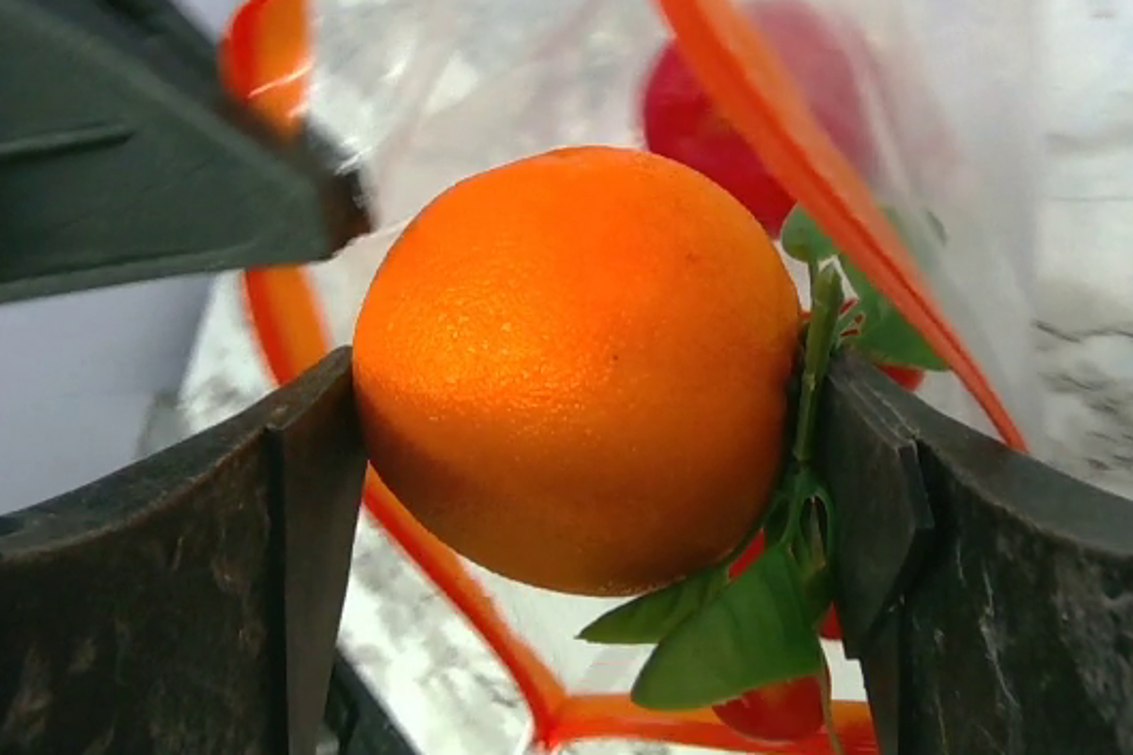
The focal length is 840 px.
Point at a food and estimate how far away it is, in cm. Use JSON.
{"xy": [580, 324], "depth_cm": 11.2}
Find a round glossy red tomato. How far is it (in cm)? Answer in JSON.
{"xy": [781, 713], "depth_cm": 13.7}
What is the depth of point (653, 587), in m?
0.125
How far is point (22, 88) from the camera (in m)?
0.129
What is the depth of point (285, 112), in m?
0.132
